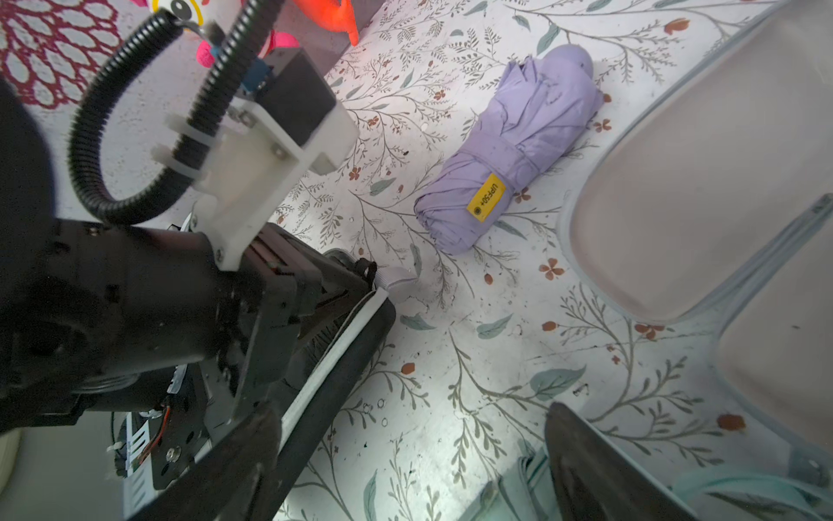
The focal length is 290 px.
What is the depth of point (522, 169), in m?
0.204
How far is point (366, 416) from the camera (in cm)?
21.5
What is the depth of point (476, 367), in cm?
19.3
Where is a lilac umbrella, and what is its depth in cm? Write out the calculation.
Position in the image: (542, 107)
Edge pixels: (442, 250), (580, 47)
Apparent span = sqrt((580 - 442)^2 + (250 - 47)^2) = 245 px
True span ≈ 16.8 cm
Distance from the camera = focal length * true span / apparent span = 290 * 16.8 / 245 = 19.9 cm
